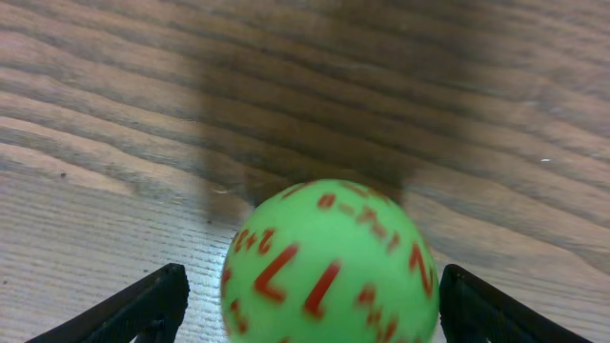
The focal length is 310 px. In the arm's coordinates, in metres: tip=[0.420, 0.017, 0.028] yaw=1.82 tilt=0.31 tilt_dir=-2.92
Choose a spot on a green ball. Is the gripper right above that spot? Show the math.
Green ball: pixel (329, 281)
Spot straight below the gripper: (304, 281)
Offset right in the image ~ 0.006 m
Offset up in the image ~ 0.011 m
Image right, in the arm's axes = (cos(yaw), sin(yaw)) = (cos(1.82), sin(1.82)) = (-0.247, 0.969)
Image up, in the arm's axes = (-sin(yaw), cos(yaw)) = (-0.969, -0.247)
Move = offset right * image right + offset up * image up = 0.006 * (-0.247, 0.969) + 0.011 * (-0.969, -0.247) = (-0.012, 0.003) m
Target = tip + move = (0.420, 0.017) + (-0.012, 0.003) = (0.408, 0.020) m
Length of the move = sqrt((-0.012)**2 + 0.003**2) = 0.012 m
Lined up (within 0.02 m)? 0.012 < 0.02, so yes
